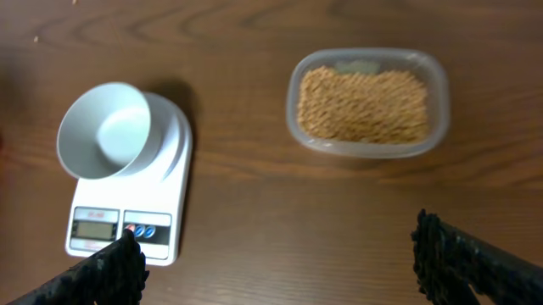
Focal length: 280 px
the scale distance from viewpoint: 34.9 cm
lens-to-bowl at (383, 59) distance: 30.5 cm
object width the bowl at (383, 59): 16.4 cm
